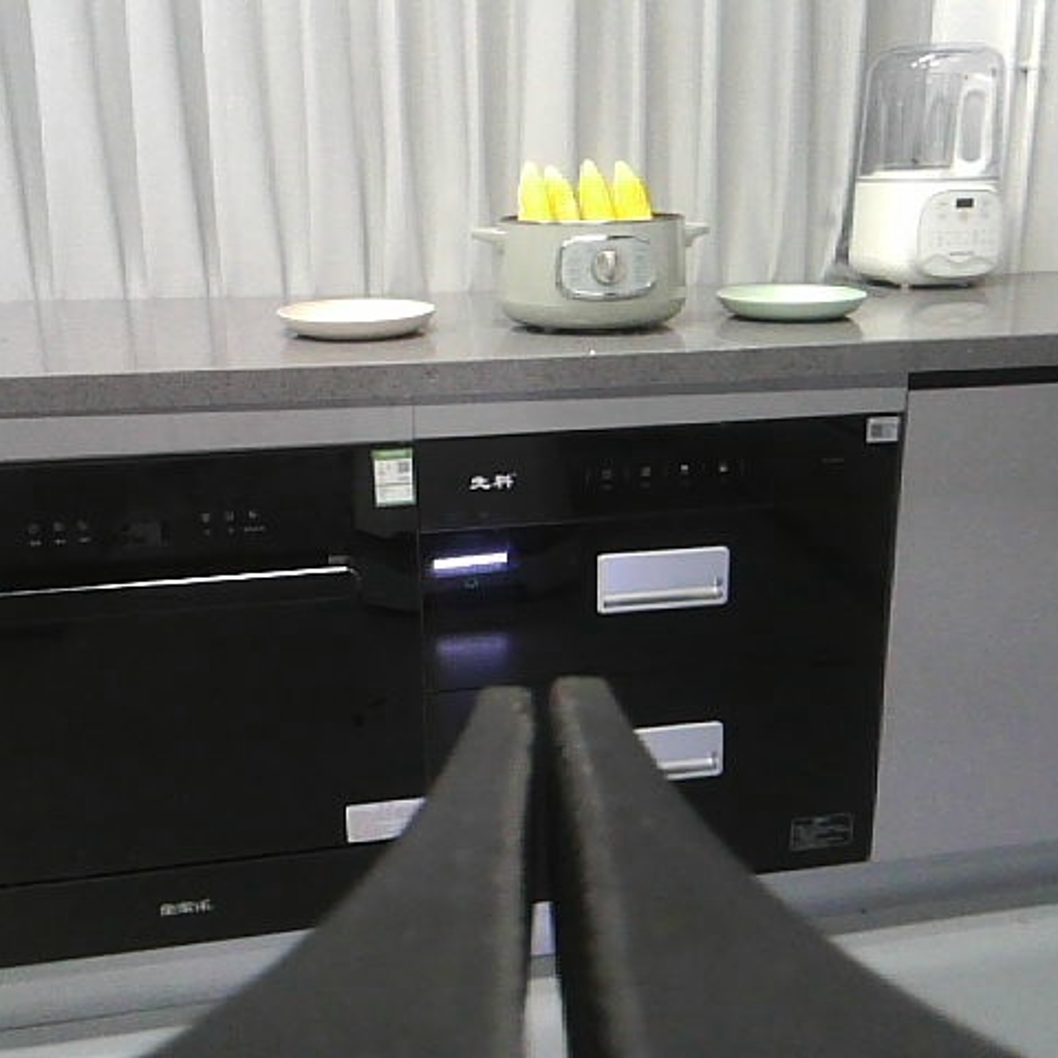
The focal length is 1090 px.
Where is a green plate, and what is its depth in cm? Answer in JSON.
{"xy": [790, 300], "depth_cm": 138.8}
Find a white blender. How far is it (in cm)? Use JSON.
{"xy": [931, 164], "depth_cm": 174.0}
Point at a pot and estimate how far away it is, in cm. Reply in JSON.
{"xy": [591, 274], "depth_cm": 127.4}
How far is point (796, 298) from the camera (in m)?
1.446
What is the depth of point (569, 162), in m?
1.741
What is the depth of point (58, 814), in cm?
125.2
